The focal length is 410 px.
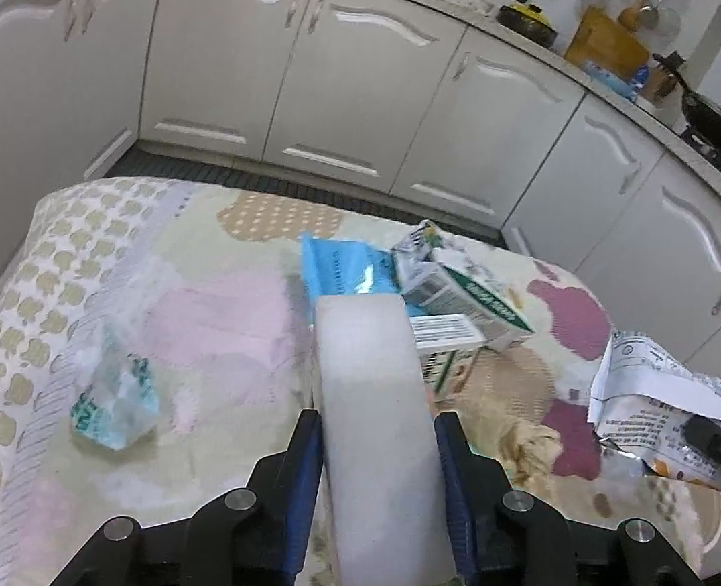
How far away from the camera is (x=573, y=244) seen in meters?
1.118

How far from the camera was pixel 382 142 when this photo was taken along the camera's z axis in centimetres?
130.2

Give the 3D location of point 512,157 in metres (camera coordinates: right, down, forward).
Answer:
(0.529, -0.484, 1.333)

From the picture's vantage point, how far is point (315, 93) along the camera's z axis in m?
1.173

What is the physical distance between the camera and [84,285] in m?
0.237

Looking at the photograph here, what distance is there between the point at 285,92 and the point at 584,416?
1.205 metres

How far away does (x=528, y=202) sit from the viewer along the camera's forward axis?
1.394 meters

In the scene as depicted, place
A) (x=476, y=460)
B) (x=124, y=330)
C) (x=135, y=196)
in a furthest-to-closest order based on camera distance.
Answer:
(x=135, y=196)
(x=124, y=330)
(x=476, y=460)

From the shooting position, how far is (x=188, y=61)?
1.053 meters

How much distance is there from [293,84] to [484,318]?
112.6cm

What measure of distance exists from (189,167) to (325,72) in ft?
1.768

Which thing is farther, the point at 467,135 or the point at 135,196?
the point at 467,135

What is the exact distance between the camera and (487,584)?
58 millimetres

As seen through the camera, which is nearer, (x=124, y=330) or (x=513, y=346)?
(x=124, y=330)

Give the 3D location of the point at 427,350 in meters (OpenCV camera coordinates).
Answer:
(0.037, 0.032, 0.224)

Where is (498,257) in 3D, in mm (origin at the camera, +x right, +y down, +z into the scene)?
(150, -41, 433)

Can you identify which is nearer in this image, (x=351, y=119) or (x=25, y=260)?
(x=25, y=260)

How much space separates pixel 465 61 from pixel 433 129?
0.258 m

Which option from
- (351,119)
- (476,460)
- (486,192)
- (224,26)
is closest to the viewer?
(476,460)

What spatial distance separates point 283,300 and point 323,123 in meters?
1.110

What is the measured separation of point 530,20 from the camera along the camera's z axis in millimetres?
1243

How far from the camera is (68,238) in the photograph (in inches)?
10.19

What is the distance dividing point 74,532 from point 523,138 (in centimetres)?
147.8
